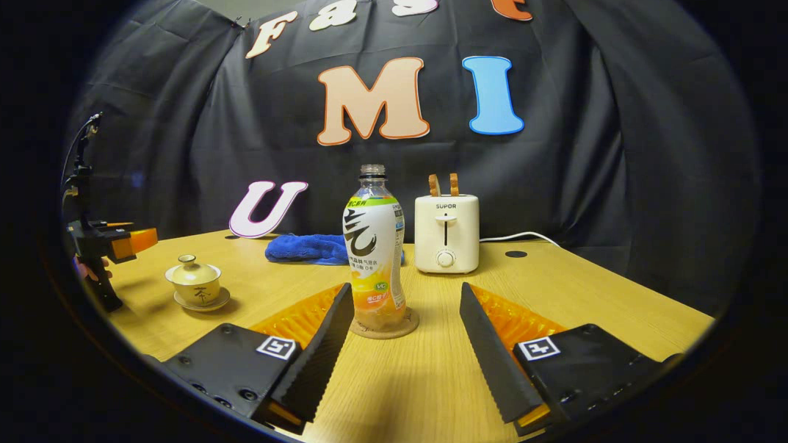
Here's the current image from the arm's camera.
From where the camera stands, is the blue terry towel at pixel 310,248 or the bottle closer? the bottle
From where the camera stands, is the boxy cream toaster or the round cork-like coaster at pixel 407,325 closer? the round cork-like coaster
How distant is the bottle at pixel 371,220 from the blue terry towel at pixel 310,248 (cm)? 33.9 cm
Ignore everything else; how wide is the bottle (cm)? 5.6 cm
